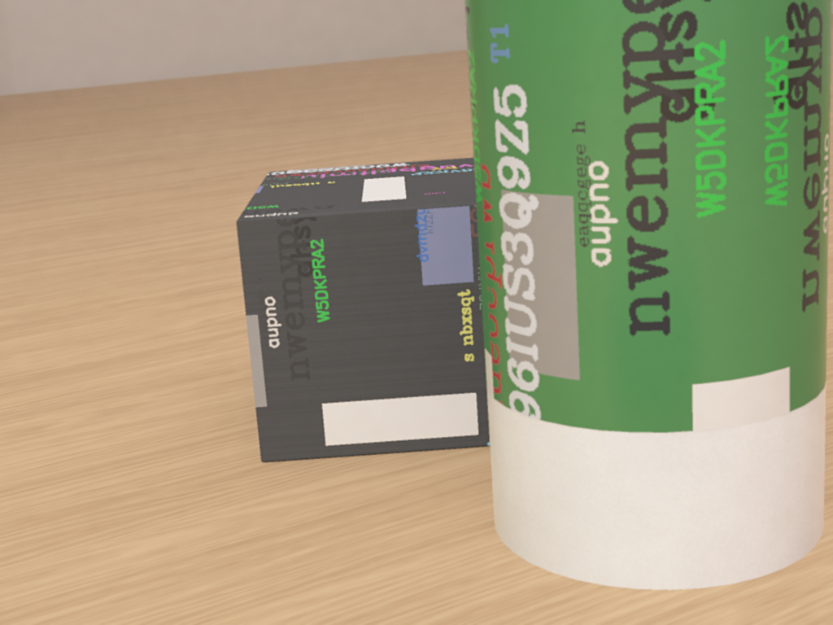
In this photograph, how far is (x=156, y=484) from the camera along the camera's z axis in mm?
390

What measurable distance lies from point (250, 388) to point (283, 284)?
10.3cm

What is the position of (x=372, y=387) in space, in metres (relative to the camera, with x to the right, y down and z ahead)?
(-0.014, 0.024, 0.396)

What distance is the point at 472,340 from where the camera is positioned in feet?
1.29

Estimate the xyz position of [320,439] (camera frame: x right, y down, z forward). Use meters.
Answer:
(-0.030, 0.041, 0.400)

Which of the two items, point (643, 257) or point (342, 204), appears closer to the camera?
point (643, 257)

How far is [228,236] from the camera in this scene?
797mm

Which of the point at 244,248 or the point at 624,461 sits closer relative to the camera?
the point at 624,461

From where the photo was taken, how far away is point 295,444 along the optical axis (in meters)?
0.40

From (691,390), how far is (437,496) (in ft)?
0.34

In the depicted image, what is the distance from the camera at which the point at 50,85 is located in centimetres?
247.5

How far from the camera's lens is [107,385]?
0.50 meters

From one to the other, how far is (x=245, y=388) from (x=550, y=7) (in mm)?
246

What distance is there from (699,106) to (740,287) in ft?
0.14

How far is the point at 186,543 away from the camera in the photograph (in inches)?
13.62

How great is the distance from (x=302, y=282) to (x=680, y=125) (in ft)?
0.49

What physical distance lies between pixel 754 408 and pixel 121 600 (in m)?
0.16

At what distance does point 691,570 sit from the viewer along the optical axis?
300 millimetres

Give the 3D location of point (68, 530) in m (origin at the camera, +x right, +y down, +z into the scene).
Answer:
(-0.100, 0.062, 0.360)

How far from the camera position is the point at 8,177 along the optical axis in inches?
45.96
